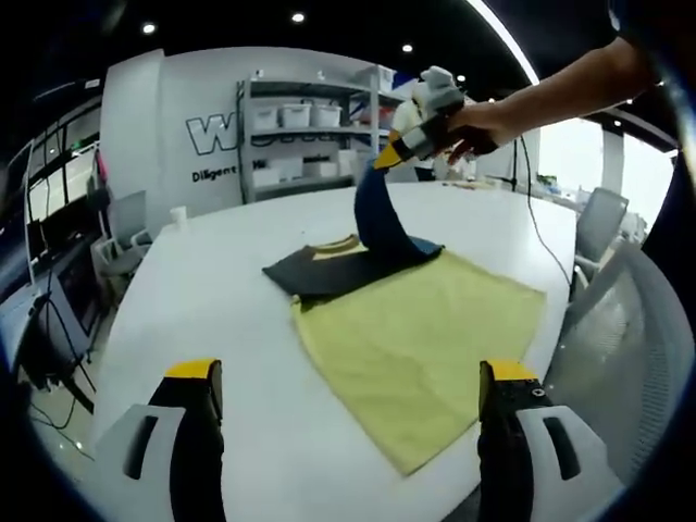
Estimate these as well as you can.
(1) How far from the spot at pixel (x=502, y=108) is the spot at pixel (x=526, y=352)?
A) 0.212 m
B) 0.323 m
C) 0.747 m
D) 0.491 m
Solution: B
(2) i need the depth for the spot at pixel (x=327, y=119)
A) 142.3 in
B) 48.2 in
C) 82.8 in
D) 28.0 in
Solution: C
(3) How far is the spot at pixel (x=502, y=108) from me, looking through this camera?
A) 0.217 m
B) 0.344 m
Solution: A
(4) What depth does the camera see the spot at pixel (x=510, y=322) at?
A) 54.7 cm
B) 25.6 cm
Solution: B
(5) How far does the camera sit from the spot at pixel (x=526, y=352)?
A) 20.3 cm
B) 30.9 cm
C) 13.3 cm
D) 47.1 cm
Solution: A
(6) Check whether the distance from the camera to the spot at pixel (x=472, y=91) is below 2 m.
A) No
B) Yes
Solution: A
